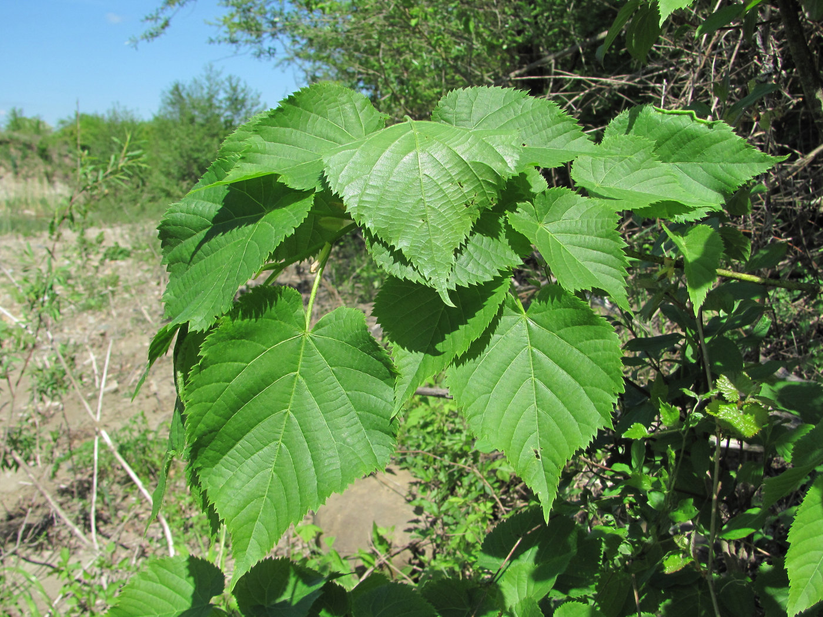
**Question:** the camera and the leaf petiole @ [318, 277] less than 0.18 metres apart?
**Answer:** no

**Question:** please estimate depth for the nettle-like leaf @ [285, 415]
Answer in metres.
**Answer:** Depth: 0.305 metres.

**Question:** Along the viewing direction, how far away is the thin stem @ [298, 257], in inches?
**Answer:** Roughly 13.2 inches.

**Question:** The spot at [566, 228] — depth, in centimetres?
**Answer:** Maybe 31.8 centimetres.

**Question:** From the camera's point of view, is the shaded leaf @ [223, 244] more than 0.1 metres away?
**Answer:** yes

